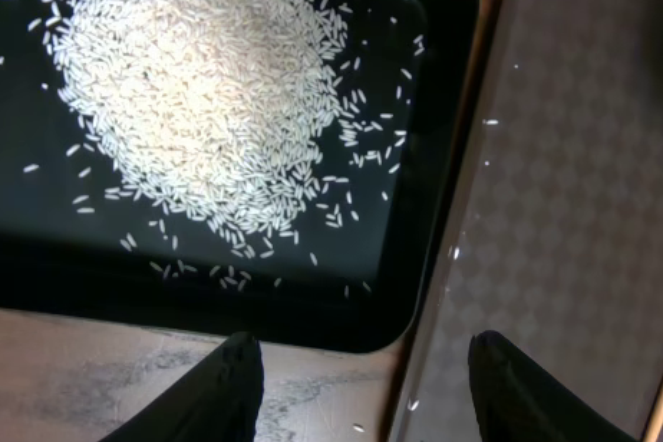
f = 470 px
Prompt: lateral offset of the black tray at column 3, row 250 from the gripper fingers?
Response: Left: 16.5 centimetres

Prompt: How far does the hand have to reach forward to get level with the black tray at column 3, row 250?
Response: Around 10.8 centimetres

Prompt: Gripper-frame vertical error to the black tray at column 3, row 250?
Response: Down: 4.6 centimetres

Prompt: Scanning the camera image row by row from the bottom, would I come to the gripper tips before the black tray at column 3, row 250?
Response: Yes

